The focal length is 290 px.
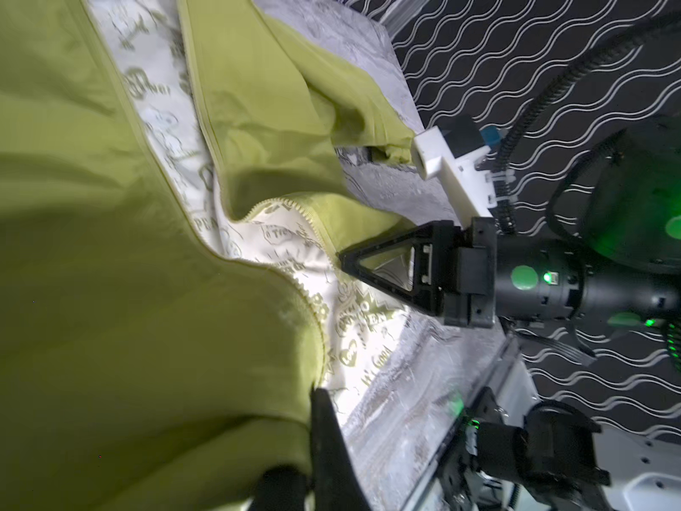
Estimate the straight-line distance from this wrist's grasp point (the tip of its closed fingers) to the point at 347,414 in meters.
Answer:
0.248

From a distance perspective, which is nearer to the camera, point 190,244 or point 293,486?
point 293,486

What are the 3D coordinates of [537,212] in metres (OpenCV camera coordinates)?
(0.384, -0.081, 0.601)

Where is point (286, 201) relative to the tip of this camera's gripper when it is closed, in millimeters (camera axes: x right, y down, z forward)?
(-35, -88, 131)

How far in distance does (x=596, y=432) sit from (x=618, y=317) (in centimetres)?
25.1

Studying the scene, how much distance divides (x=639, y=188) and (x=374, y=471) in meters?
0.324

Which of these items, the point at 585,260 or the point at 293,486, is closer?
the point at 293,486

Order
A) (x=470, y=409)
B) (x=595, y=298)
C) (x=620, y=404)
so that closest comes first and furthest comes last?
(x=595, y=298) → (x=470, y=409) → (x=620, y=404)

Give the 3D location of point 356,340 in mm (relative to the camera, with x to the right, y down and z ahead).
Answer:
(14, 77, 289)

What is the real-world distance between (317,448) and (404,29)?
2.816 ft

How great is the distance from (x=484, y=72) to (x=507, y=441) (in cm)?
62.3

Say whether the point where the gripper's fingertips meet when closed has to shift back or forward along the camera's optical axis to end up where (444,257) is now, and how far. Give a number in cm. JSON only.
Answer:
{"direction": "forward", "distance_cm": 12.1}

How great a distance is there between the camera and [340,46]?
20.06 inches

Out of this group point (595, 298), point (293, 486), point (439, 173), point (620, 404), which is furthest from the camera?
point (620, 404)

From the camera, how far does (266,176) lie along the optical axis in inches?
10.98

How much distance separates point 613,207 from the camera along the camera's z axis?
0.573ft

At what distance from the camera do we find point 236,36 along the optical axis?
265mm

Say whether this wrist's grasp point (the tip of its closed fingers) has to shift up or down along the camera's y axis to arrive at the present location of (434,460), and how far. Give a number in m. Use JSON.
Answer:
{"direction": "down", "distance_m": 0.204}

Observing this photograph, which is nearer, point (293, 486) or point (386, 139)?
point (293, 486)

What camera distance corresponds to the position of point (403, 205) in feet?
1.690

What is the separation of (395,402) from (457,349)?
0.187 meters

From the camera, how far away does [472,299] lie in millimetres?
188

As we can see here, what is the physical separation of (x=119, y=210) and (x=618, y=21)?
733 mm

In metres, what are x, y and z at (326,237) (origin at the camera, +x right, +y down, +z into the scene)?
(-0.013, -0.015, 0.239)

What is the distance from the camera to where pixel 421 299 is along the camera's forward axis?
22.2cm

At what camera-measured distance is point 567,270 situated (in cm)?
20.1

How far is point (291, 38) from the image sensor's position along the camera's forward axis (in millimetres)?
321
